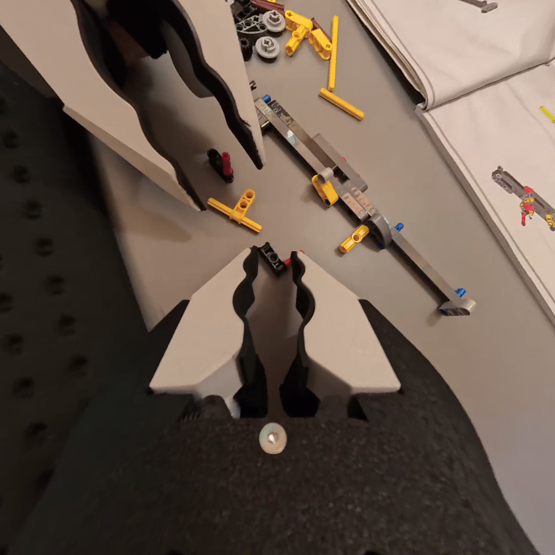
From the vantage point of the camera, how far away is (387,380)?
2.56 inches

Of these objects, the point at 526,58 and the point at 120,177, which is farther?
the point at 526,58

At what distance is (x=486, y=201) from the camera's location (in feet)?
0.605

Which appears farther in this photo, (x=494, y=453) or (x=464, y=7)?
(x=464, y=7)

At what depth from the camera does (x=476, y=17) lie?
205mm

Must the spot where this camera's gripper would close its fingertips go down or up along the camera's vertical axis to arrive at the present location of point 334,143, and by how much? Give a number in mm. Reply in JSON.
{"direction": "up", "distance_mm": 89}

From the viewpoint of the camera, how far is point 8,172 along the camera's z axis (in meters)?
0.124

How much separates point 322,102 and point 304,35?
0.060m

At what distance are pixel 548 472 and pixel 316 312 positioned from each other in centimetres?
21.7

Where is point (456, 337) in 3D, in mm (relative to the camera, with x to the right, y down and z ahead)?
(127, 43, 166)

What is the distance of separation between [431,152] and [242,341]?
21.7 cm

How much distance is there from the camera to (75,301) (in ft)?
0.389

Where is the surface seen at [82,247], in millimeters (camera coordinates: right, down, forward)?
(-105, -16, 125)

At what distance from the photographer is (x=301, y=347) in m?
0.075

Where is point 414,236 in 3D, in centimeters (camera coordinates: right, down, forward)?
(10.3, -3.1, 17.5)

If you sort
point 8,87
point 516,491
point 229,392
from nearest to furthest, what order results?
point 229,392
point 8,87
point 516,491

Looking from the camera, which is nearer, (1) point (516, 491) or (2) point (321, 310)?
(2) point (321, 310)

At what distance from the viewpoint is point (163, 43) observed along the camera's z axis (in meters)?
0.127

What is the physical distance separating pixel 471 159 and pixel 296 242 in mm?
163

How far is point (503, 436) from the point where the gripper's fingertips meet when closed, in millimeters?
197

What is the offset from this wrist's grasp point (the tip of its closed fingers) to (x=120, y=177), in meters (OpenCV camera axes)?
(-0.102, -0.051, 0.000)

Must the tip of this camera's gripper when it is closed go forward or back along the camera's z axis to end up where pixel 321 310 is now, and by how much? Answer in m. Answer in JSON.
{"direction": "back", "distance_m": 0.063}

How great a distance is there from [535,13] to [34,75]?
0.366 meters

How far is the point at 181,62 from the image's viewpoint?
129 millimetres

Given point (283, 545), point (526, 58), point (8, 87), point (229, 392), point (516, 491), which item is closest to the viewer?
point (283, 545)

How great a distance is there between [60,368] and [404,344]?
5.99 inches

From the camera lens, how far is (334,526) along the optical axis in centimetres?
3.9
